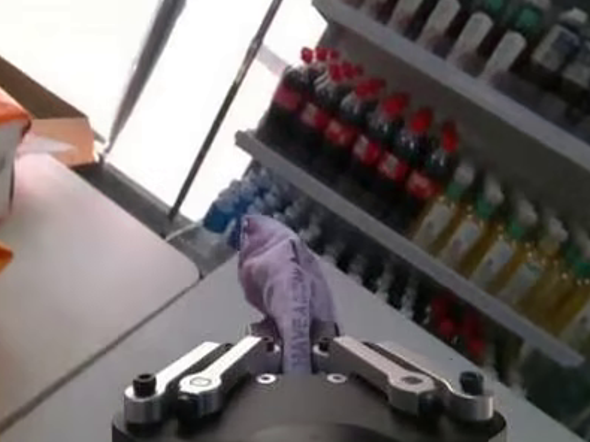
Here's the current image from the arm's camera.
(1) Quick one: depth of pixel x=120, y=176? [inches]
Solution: Close to 77.4 in.
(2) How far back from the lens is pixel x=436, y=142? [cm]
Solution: Looks like 108.0 cm.
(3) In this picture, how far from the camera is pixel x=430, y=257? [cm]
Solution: Close to 108.0 cm.
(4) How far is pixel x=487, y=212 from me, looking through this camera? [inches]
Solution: 41.7 in.
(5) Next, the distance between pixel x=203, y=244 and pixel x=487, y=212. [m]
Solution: That's roughly 0.651 m.
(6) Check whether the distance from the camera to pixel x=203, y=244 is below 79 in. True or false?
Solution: True
